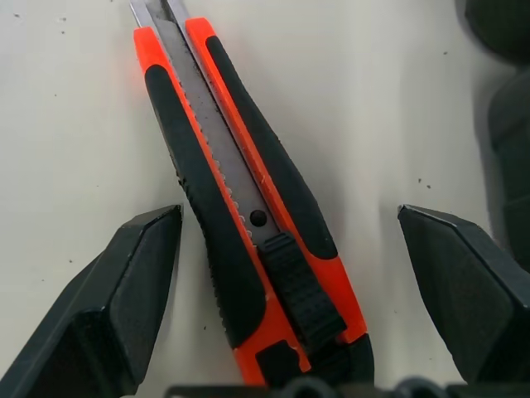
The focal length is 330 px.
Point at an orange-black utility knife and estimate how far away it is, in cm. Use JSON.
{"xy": [293, 321], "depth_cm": 7.8}
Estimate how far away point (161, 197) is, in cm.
10.2
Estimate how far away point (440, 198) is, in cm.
11.7
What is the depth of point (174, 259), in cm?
9.5
